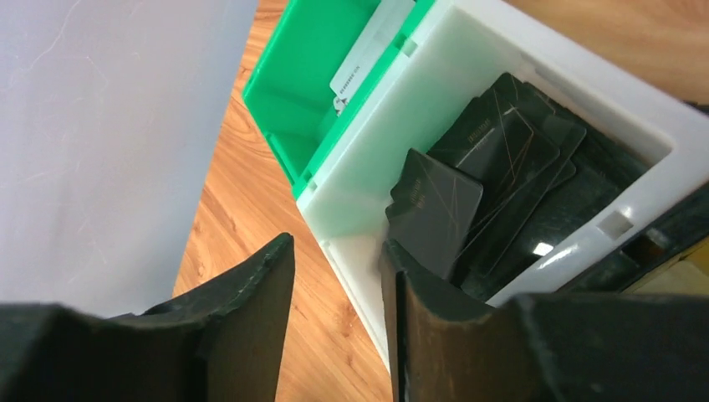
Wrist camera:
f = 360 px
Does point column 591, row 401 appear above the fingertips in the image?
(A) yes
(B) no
B
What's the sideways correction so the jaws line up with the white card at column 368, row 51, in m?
0.018 m to the right
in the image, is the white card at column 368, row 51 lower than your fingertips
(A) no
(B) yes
A
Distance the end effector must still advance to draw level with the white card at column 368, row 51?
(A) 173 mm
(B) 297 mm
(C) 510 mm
A
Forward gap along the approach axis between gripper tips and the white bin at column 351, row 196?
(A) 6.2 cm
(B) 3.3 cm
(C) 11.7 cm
A
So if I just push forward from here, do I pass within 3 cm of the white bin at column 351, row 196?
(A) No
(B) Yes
A
